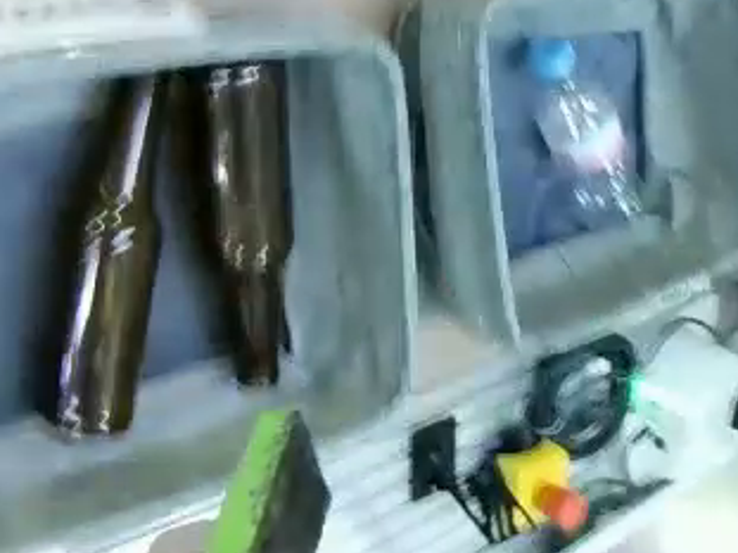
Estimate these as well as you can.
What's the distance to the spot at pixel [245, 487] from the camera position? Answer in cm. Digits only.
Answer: 12.2
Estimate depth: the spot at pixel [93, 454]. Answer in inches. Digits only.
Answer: 18.1
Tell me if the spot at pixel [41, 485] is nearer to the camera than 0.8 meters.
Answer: yep
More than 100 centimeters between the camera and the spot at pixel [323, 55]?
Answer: nope
